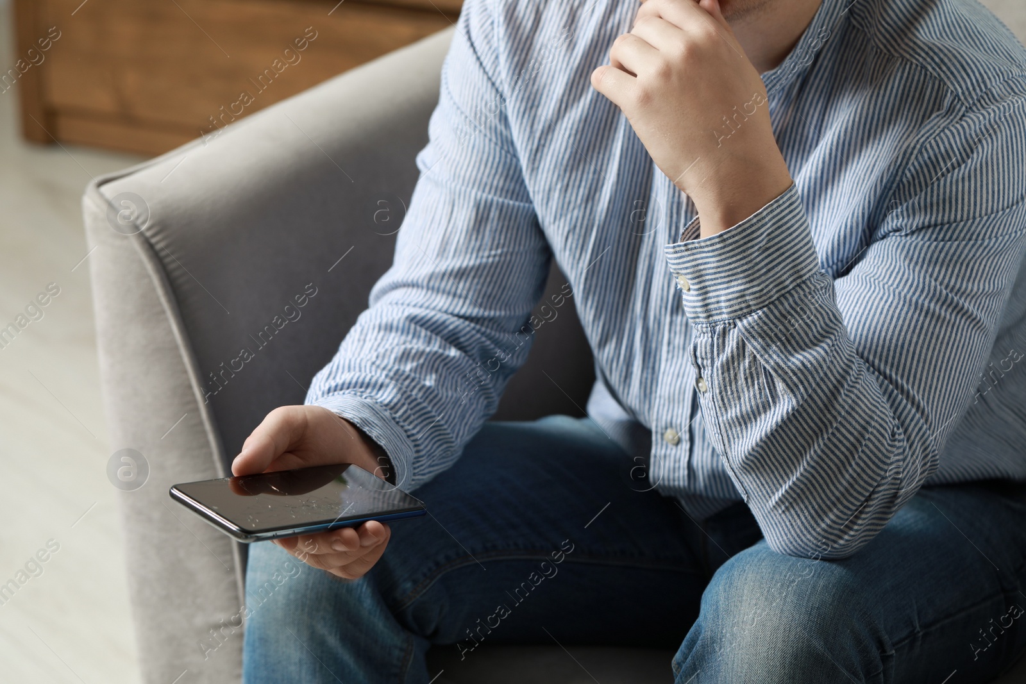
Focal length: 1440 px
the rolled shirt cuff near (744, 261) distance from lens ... 942 millimetres
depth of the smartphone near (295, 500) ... 928 millimetres
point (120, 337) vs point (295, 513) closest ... point (295, 513)
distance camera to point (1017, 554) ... 1051 millimetres
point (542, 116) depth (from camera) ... 1108 millimetres
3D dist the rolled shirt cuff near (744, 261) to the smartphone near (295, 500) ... 329 millimetres
